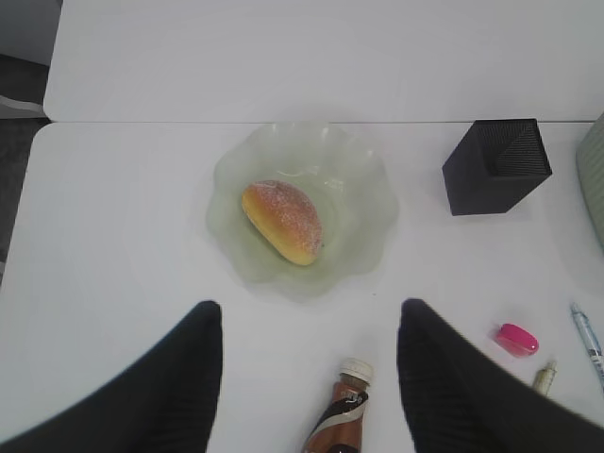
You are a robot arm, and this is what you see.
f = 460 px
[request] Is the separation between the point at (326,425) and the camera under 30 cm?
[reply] No
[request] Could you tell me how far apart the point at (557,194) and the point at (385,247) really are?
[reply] 24.4 cm
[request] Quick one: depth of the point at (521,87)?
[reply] 67.9 cm
